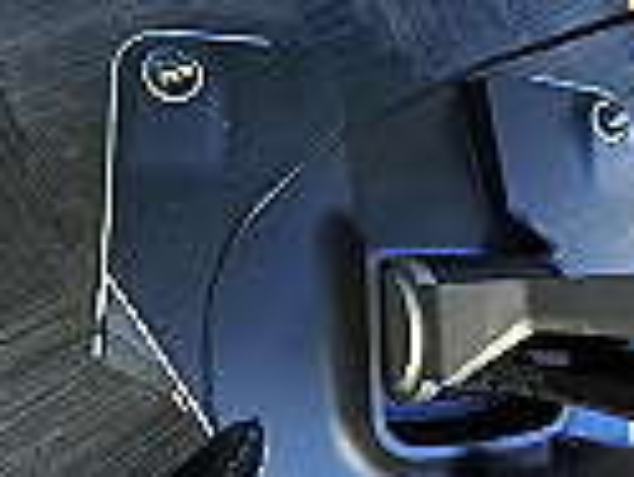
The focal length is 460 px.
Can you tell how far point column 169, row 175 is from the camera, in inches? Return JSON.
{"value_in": 16.5}
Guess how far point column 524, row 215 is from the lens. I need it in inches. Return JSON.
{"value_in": 20.2}
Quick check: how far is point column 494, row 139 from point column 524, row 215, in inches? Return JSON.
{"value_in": 3.8}
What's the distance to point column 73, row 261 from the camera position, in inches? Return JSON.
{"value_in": 24.8}
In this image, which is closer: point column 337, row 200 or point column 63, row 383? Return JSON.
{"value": "point column 337, row 200"}
